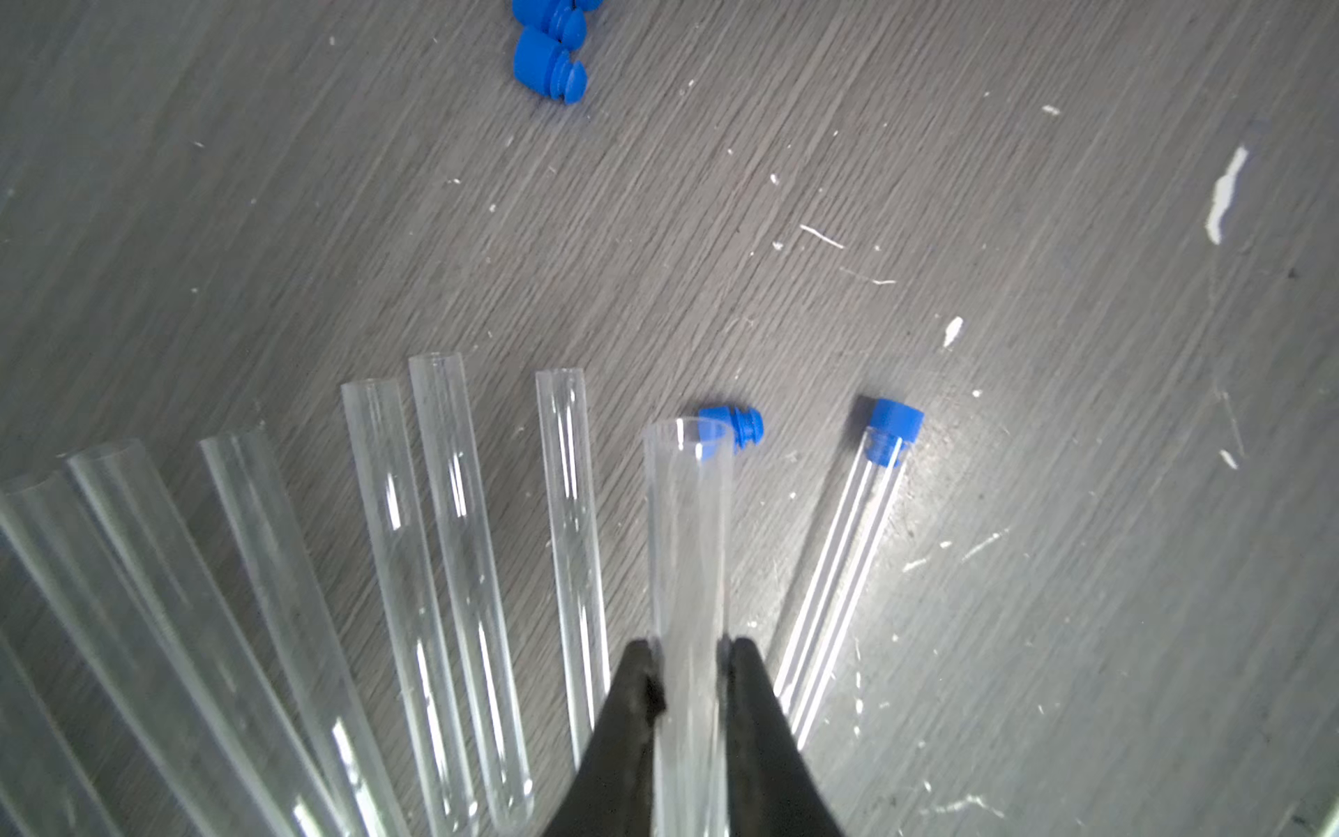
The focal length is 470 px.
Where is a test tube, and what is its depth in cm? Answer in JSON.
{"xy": [434, 370], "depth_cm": 15.8}
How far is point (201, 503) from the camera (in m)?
0.155
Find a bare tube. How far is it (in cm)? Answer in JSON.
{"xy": [244, 469], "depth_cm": 15.6}
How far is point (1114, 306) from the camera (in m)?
0.170
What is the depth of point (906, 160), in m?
0.164
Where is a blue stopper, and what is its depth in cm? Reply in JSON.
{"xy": [546, 68], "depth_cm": 14.4}
